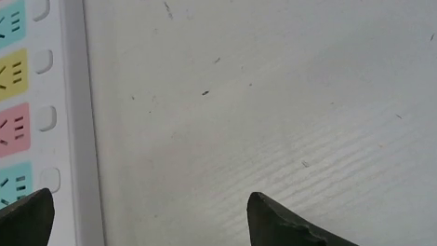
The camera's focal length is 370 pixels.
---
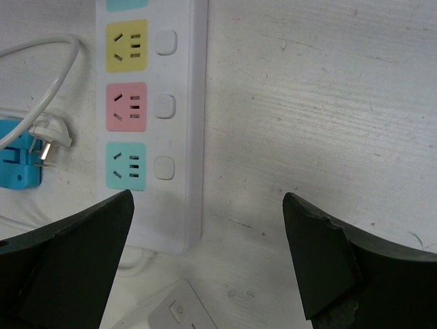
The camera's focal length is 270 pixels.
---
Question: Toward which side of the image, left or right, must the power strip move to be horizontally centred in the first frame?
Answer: Right.

